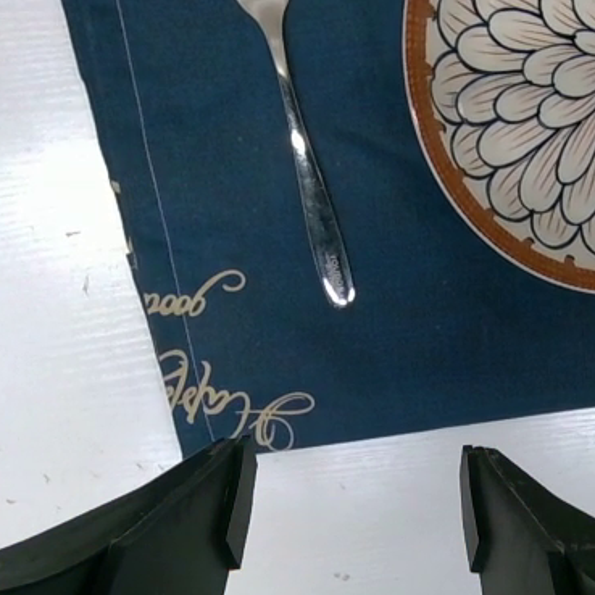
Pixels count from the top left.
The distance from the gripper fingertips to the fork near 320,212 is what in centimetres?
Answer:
18.1 cm
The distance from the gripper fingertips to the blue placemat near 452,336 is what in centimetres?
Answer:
18.3 cm
